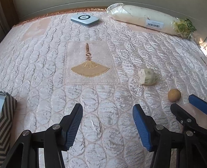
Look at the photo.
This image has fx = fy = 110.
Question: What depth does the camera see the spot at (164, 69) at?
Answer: 21.9 cm

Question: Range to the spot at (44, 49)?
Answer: 24.4 cm

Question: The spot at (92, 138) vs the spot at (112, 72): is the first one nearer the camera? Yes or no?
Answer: Yes

